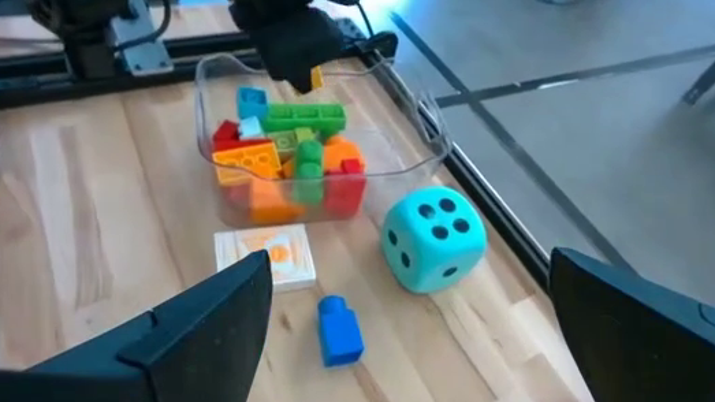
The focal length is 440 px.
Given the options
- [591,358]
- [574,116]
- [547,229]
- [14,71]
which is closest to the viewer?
[591,358]

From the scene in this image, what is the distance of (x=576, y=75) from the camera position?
254.9cm

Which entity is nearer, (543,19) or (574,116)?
(574,116)

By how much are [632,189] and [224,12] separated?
1.979 metres

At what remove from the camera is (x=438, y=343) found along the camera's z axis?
43.7 centimetres

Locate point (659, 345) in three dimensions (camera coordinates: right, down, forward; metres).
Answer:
(0.049, 0.023, 0.069)

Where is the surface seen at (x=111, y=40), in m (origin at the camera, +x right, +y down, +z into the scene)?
(-0.294, -0.192, 0.543)

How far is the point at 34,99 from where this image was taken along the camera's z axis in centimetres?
53.5

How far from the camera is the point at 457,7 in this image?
282.3 cm

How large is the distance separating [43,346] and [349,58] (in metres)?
0.543

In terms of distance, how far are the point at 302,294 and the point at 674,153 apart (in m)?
2.514

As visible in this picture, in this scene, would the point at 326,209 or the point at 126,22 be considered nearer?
the point at 326,209

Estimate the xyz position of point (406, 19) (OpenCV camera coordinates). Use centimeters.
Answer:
(29.4, -106.9, 260.4)

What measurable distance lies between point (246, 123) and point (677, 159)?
8.097ft

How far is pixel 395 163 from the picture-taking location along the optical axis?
0.582 metres

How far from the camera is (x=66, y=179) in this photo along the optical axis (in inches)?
18.98

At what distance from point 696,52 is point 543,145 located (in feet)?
6.732

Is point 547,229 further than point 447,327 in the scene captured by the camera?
Yes

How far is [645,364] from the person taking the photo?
2.86 inches

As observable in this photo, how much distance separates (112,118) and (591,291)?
0.587 meters

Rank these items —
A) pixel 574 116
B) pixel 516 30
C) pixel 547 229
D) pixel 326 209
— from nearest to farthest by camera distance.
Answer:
pixel 326 209, pixel 547 229, pixel 574 116, pixel 516 30

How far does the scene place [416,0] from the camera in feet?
9.106

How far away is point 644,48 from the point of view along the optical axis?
2.951m
